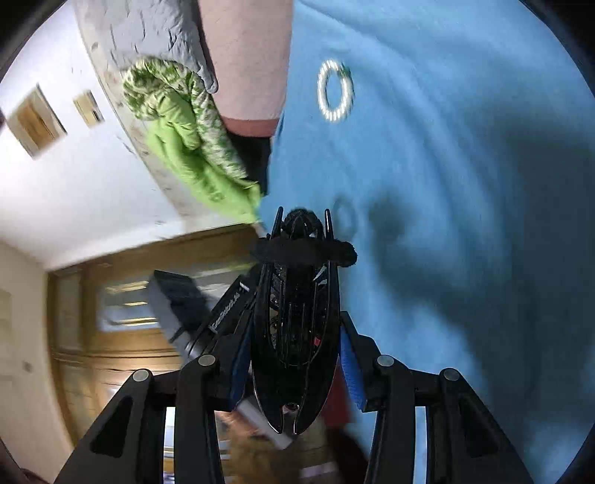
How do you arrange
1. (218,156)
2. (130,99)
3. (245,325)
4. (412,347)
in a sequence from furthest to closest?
(218,156) > (130,99) > (412,347) > (245,325)

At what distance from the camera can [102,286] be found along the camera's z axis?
116.4 centimetres

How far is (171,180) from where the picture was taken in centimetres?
101.8

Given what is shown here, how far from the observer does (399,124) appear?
0.352 ft

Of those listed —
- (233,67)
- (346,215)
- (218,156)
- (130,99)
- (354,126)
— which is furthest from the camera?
(218,156)

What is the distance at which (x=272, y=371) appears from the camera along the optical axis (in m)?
0.10

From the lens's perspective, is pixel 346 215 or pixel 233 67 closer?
pixel 346 215

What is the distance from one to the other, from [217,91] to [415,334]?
0.61m

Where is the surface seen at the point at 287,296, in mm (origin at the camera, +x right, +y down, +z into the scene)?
(-3, 19, 108)

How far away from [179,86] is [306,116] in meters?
0.38

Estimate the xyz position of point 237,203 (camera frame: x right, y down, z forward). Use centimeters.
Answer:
(-22.3, -20.7, 87.0)

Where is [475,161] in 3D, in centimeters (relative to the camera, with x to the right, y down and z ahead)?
(7.4, -3.9, 6.5)

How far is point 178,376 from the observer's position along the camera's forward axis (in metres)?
0.07

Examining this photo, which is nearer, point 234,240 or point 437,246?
point 437,246

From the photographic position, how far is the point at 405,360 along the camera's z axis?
14.0cm

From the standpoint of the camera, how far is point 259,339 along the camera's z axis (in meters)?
0.10

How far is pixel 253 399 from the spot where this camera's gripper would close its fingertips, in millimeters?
136

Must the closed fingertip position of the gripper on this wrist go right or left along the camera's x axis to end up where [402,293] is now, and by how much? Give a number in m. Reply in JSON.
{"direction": "right", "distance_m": 0.073}

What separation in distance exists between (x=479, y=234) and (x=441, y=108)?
2.34 inches

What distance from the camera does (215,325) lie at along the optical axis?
0.568 feet

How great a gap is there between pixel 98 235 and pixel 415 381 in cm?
181.9

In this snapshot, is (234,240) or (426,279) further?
(234,240)

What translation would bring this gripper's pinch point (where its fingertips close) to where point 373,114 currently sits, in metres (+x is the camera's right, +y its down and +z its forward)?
(0.055, -0.135, 0.000)

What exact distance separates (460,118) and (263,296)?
0.12m

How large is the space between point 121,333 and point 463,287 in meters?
1.55

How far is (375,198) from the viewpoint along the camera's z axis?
0.16 meters

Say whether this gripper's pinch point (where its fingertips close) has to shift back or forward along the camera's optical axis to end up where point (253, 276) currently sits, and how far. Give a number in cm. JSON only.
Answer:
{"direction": "forward", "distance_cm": 5.9}
